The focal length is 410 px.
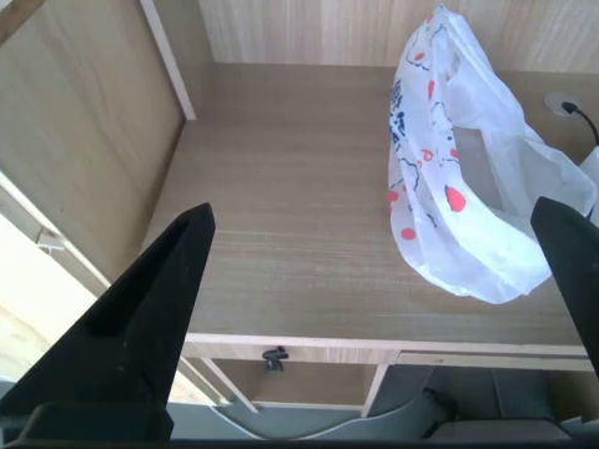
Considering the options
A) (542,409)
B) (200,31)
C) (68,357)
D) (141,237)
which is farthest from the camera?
(542,409)

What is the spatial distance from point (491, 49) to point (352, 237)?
387mm

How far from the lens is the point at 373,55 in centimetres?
64.8

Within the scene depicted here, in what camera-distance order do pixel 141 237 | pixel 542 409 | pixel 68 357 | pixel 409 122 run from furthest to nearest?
pixel 542 409, pixel 141 237, pixel 409 122, pixel 68 357

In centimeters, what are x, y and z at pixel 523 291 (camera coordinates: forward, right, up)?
(39.9, 22.3, -6.7)

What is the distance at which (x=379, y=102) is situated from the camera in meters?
0.62

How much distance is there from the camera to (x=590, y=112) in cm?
58.8

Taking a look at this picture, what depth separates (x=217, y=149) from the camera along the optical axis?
1.894 feet

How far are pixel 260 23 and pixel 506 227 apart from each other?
0.46 metres

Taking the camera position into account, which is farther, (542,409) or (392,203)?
(542,409)

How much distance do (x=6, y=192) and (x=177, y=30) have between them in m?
0.30

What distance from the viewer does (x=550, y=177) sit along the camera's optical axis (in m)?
0.48

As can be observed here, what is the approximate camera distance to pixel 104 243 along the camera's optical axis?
1.510ft

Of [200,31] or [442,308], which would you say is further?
[200,31]

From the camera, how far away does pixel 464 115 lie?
544 mm

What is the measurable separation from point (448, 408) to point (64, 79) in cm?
99.7

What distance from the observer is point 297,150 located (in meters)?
0.57

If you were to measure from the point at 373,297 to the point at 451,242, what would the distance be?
3.91 inches

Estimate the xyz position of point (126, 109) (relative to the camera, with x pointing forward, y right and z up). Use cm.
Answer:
(48.0, -19.1, 12.8)

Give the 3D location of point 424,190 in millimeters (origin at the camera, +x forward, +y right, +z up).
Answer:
(431, 132, 36)

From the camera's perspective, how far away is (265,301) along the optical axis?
1.460 feet

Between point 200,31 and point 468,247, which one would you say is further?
point 200,31

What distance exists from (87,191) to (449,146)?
1.176 ft
